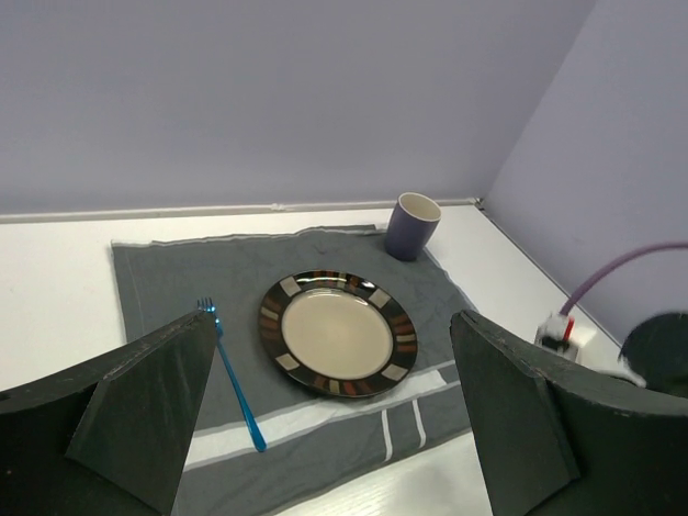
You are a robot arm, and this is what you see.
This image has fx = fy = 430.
What distance is the spot at (597, 348) from the camera at, in cm? Number only.
Answer:
38.6
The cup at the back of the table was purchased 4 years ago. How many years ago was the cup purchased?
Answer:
4 years ago.
What's the distance from my viewpoint to the plate at (338, 332), in cm? Number only.
Answer:
59.4
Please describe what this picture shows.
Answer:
Between two dark gripper fingers, a white table is set with a grey cloth, on which there are a dark-rimmed plate, a blue fork and a purple cup, with part of a purple cable visible at the right.
Estimate the distance that separates the plate at (338, 332) and the spot at (597, 348). (in cm) Number only.
Answer:
31.9
For this image, is the camera closer to the spot at (192, 453) or not, when compared with the spot at (415, 14)?
Answer:
Yes.
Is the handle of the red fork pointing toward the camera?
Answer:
The fork is blue rather than red, and its handle does point toward the camera.
